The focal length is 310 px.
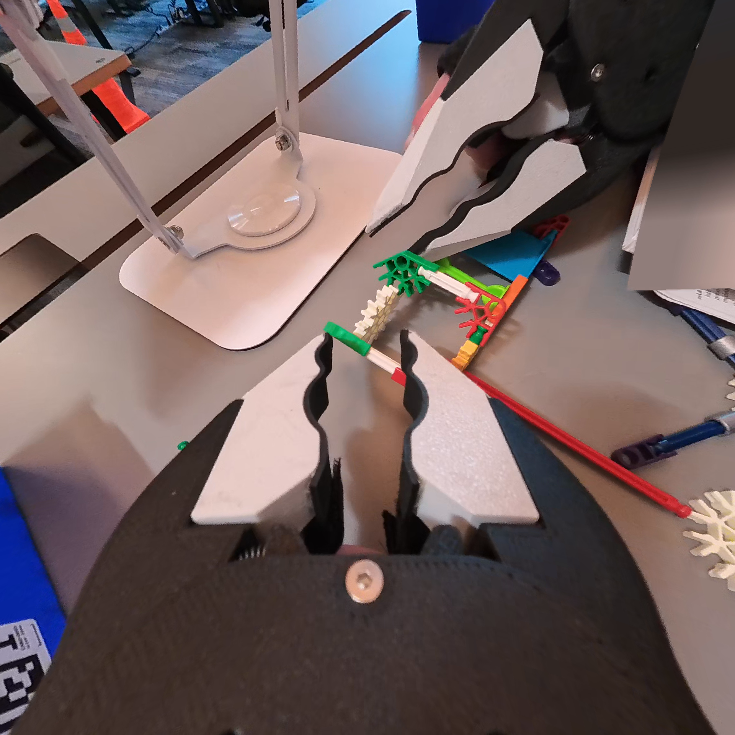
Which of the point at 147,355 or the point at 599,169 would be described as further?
the point at 147,355

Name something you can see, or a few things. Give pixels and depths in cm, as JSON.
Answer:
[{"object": "green connector", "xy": [401, 272], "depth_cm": 16.7}, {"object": "white rod", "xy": [381, 360], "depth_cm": 15.5}]

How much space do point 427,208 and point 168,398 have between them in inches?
9.06

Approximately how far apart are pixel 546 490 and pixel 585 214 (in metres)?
0.229

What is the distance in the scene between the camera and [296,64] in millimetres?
218

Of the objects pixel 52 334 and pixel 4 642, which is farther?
pixel 52 334

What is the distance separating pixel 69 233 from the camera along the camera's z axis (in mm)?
297

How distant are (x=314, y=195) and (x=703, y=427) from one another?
0.932 ft

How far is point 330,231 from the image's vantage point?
24.1 cm

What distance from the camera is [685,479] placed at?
0.448ft

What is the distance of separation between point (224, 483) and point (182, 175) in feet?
1.199

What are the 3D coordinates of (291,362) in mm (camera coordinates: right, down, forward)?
(-27, -2, 110)

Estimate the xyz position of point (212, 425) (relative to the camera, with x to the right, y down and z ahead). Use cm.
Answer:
(-4.2, 1.6, 8.4)

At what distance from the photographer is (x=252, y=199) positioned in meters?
0.259

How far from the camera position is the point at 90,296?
0.818 feet

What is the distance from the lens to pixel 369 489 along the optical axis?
0.154 meters

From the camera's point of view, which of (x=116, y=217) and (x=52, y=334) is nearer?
(x=52, y=334)

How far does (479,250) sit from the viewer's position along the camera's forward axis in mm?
199
